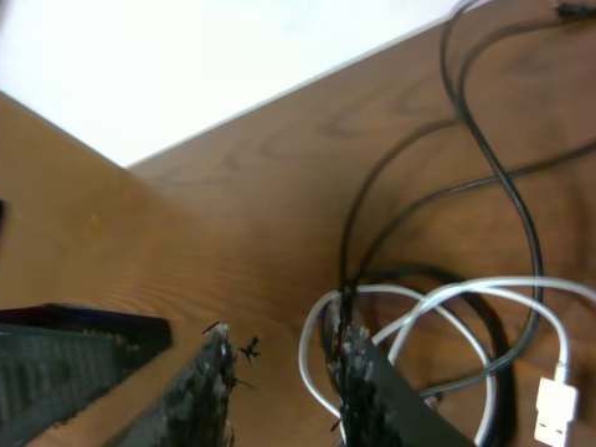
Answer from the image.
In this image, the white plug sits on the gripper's right.
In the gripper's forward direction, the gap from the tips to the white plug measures 5.7cm.
